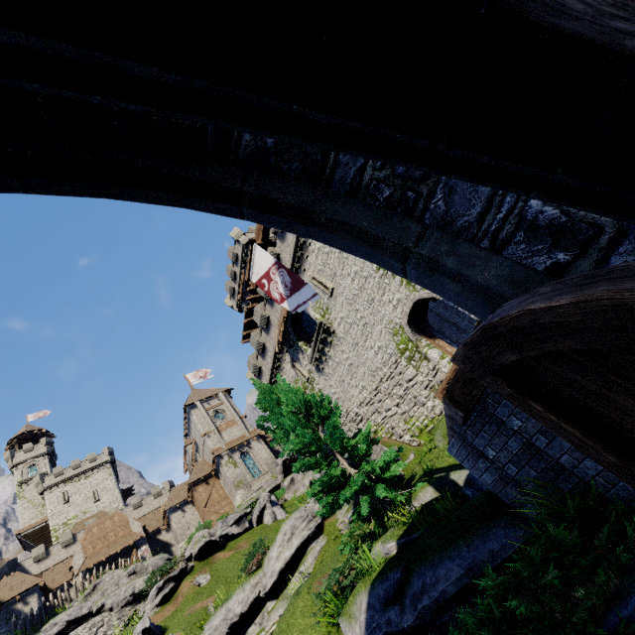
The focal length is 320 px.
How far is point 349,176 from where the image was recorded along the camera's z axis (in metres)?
2.73

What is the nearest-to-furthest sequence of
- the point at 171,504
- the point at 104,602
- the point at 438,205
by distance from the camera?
the point at 438,205, the point at 104,602, the point at 171,504

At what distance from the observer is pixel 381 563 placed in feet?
26.5

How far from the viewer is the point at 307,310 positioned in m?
24.5

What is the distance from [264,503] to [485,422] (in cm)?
2772

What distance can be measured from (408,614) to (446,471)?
5891 mm

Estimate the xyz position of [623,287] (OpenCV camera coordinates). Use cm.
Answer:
(96, -9, 100)

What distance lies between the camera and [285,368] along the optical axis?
29.0 metres

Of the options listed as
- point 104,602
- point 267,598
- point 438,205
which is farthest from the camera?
point 104,602

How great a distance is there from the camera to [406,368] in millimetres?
18656

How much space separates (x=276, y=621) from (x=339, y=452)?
6.13 metres

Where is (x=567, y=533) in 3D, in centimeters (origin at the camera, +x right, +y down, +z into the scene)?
(303, 262, 385)

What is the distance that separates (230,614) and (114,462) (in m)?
62.4

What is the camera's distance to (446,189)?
2.38 m

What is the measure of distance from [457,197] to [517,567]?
180 inches

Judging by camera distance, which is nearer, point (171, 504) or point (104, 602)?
point (104, 602)

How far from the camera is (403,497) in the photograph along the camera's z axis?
1158 cm

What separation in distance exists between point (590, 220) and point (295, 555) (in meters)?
17.7

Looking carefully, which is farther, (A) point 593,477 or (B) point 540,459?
(B) point 540,459

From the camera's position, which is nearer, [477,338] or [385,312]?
[477,338]

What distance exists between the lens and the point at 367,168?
2.64m

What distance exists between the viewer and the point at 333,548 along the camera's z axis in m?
13.9

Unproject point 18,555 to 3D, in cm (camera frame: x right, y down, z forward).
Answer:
(-7485, 5945, 7944)
